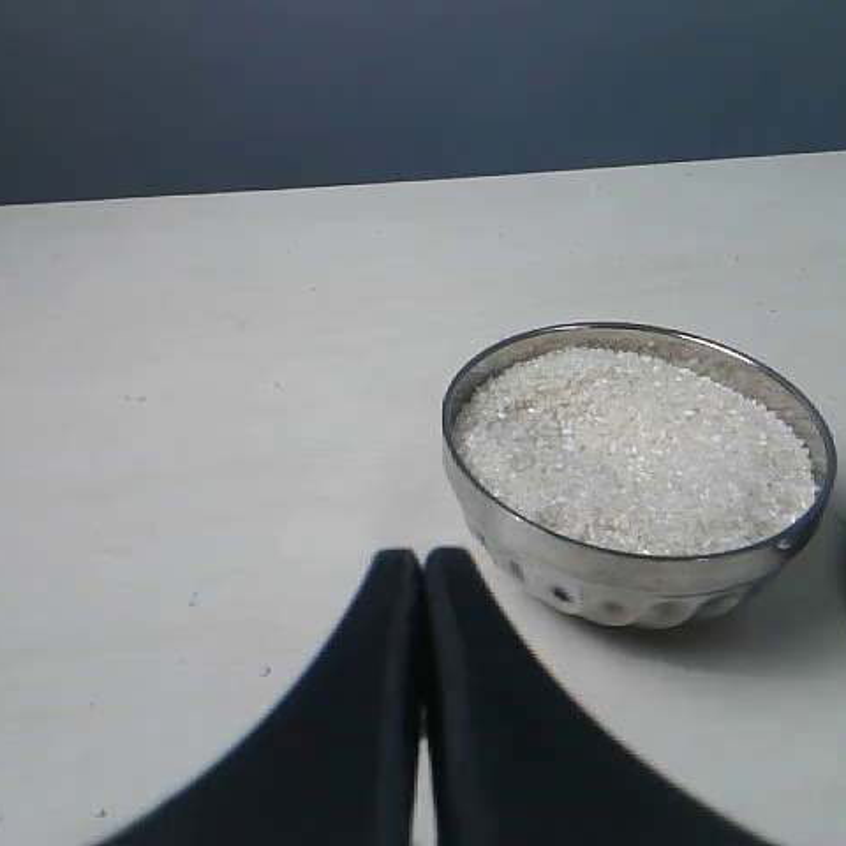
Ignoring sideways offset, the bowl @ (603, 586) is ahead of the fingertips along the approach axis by 13.3 cm.
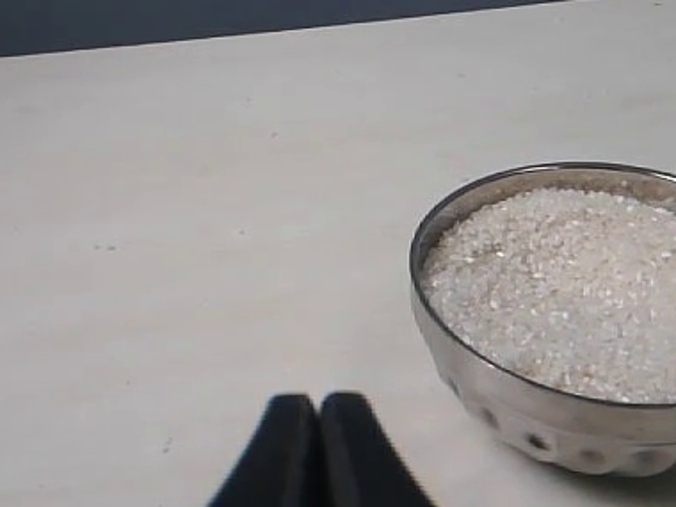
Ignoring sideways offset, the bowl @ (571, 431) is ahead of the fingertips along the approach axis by 13.1 cm.
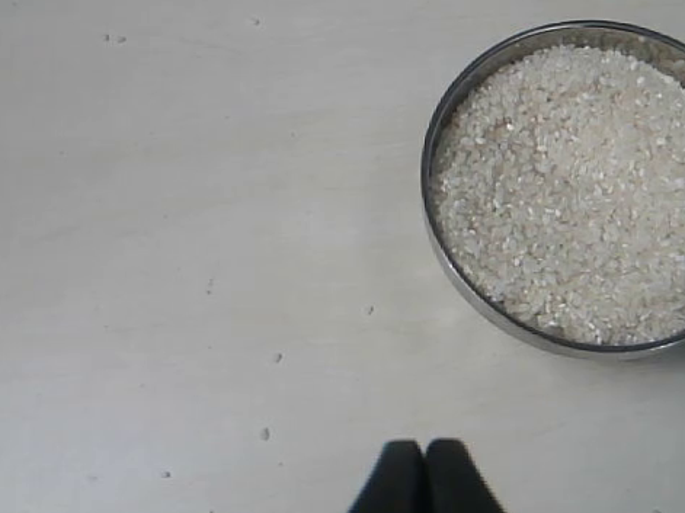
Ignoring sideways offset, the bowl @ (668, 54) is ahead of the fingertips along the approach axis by 21.1 cm.
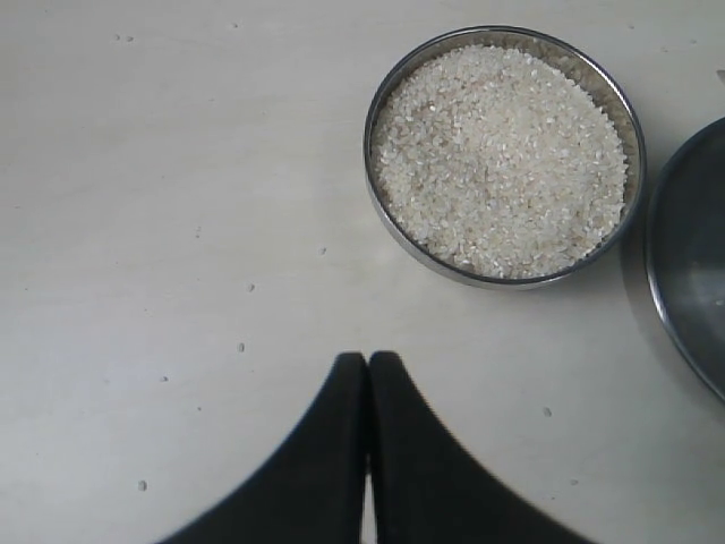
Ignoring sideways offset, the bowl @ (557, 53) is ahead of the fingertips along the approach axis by 21.1 cm.
